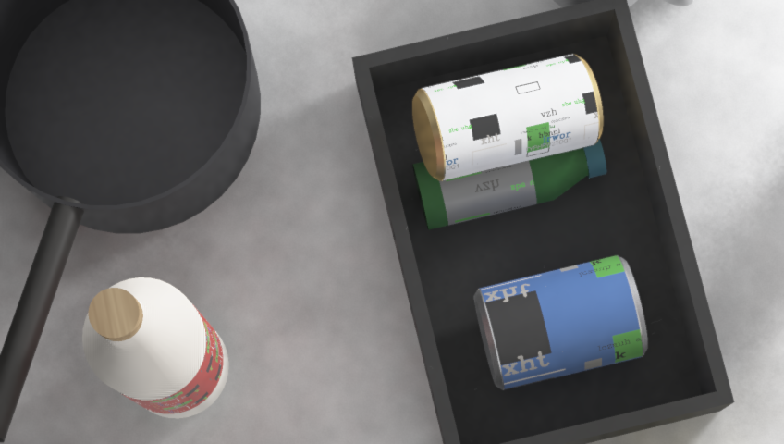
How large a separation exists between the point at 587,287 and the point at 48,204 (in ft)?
1.279

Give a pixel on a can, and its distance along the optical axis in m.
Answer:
(507, 117), 1.431 m

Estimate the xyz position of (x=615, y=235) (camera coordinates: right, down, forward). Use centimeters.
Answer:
(16.4, 1.0, 152.6)

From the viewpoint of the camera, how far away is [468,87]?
4.723 ft

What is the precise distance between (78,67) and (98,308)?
0.376 meters

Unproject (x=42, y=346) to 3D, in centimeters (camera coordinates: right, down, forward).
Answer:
(-25.6, 9.1, 152.4)

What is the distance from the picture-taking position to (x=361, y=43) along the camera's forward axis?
1.559 m

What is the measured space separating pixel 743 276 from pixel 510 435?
0.679 ft

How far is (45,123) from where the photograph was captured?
154.9 cm

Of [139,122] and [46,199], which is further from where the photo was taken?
[139,122]

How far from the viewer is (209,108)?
5.080 feet

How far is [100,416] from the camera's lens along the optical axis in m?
1.515

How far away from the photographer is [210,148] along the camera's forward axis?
1.543 metres

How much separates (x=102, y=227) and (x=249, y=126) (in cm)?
13.3

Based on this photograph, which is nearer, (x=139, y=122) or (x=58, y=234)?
(x=58, y=234)

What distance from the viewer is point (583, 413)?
1.504 metres

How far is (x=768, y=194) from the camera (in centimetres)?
153.2
